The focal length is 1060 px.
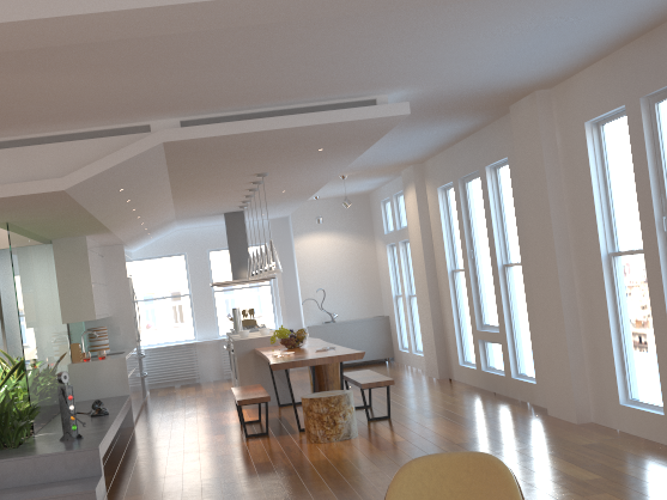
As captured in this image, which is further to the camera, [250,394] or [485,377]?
[485,377]

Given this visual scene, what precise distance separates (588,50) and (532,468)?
2808 millimetres

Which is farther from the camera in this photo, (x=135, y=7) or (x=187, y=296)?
(x=187, y=296)

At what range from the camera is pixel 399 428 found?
9.52 m

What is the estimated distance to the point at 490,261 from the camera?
1123 cm

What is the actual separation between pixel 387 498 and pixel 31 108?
13.1 ft

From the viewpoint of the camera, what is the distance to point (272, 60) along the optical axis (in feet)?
20.3

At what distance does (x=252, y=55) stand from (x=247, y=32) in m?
0.54

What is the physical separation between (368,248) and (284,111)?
9.48 m

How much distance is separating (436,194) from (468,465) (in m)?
9.27

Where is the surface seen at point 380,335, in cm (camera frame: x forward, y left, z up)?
(1677, -73, -135)

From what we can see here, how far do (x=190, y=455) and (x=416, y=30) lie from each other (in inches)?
193

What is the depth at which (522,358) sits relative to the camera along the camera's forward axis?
1052 centimetres

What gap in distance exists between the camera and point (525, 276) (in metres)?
9.91

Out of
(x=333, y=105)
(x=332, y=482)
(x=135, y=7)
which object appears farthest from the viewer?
(x=333, y=105)

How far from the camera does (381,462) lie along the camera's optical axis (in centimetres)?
792

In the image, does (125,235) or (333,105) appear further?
(125,235)

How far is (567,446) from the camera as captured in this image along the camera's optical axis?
7690 millimetres

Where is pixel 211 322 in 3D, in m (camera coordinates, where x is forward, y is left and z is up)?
(17.37, 2.01, -1.19)

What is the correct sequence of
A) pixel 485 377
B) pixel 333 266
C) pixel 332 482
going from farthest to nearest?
pixel 333 266 > pixel 485 377 > pixel 332 482

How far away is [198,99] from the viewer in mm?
7095

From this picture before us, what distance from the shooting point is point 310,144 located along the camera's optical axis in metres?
8.73

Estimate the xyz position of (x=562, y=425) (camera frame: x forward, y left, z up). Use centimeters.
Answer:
(868, -185, -142)
